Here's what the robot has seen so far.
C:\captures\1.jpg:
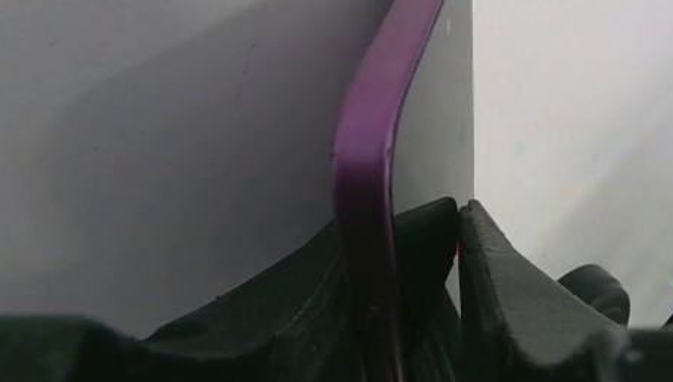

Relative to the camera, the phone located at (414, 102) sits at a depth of 8.9 centimeters.
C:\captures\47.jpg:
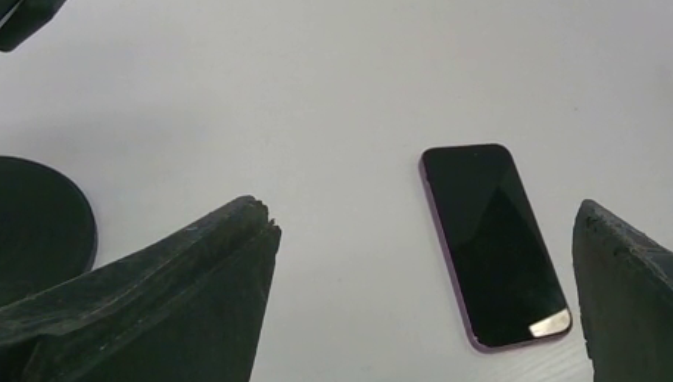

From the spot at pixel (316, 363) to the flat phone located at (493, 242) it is 13.9 centimeters.
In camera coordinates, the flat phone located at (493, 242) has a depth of 42.0 centimeters.
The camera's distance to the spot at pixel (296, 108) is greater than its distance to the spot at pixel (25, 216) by 8.6 centimeters.
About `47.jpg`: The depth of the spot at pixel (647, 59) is 55.9 centimeters.
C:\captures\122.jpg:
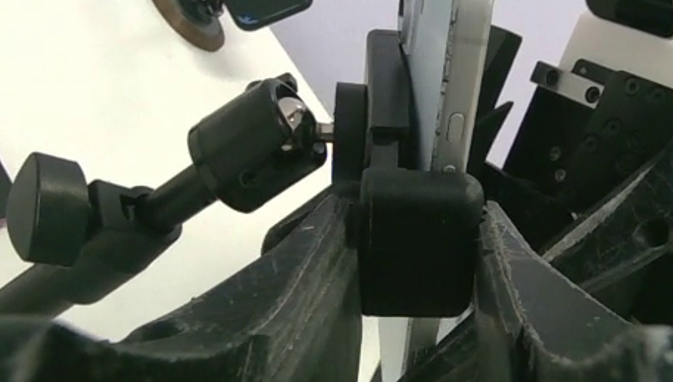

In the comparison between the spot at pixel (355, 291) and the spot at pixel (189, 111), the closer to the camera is the spot at pixel (355, 291).
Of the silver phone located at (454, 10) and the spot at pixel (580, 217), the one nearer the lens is the silver phone located at (454, 10).
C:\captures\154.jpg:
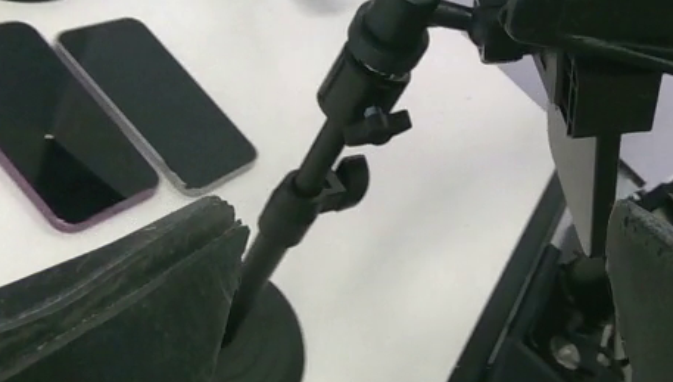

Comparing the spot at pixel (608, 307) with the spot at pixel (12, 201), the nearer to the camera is the spot at pixel (12, 201).
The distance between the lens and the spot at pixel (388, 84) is 21.4 centimeters.
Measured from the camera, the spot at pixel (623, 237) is 12.4 centimeters away.
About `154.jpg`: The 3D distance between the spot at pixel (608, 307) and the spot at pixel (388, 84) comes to 41.5 centimeters.
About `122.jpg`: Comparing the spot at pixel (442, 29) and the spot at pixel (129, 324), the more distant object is the spot at pixel (129, 324).
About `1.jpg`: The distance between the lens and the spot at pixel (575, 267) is 26.6 centimeters.
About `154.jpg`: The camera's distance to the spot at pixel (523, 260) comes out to 58.4 centimeters.
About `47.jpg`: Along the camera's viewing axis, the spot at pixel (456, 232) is 42.1 centimeters out.
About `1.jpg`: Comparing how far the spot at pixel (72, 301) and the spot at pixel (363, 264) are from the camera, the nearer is the spot at pixel (363, 264).
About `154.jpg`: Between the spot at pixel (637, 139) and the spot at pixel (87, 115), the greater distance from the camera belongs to the spot at pixel (637, 139).
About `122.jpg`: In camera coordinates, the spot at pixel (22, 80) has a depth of 40.9 centimeters.
